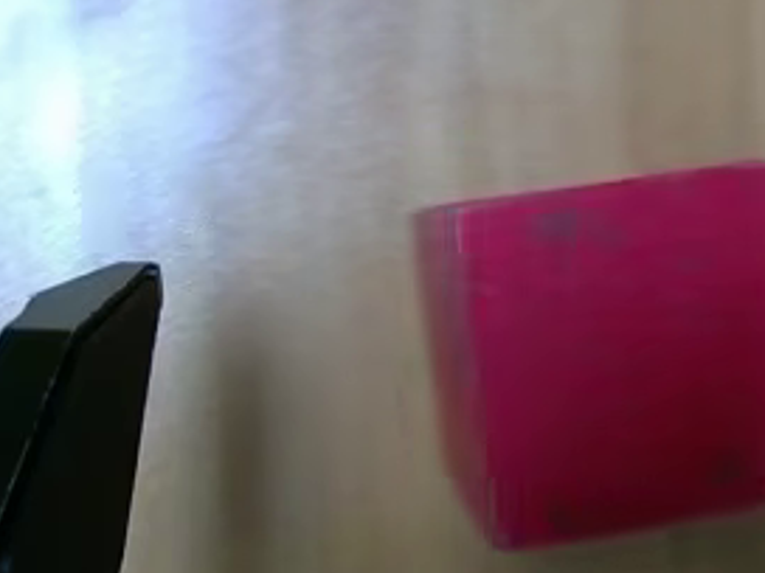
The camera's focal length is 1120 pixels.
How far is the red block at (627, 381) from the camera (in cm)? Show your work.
True span ≈ 3.7 cm
Opposite edges: (599, 184), (648, 528)
Span in the image = √((648 − 599)² + (528 − 184)²) = 347 px
Distance from the camera = focal length × true span / span in the image = 1120 × 3.7 / 347 = 11.9 cm
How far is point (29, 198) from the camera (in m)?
0.160
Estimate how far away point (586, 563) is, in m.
0.165
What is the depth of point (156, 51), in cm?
16.2
